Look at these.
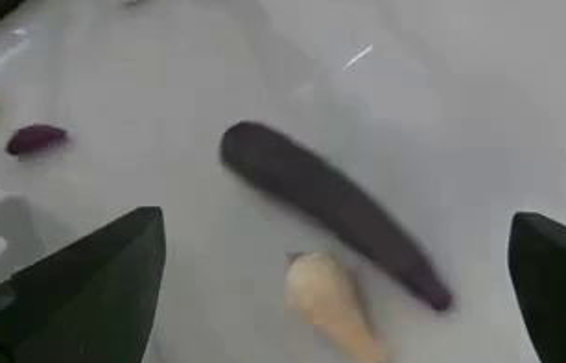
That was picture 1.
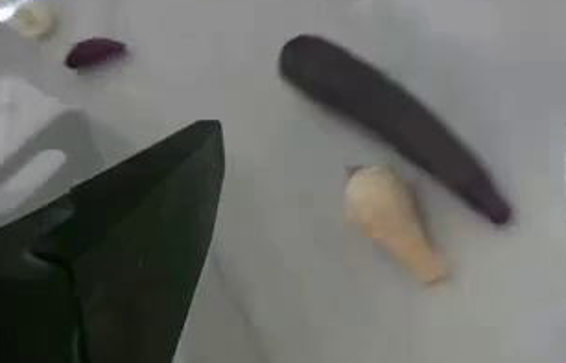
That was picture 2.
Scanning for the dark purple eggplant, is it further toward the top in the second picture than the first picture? yes
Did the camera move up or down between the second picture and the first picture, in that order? up
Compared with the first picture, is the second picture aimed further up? no
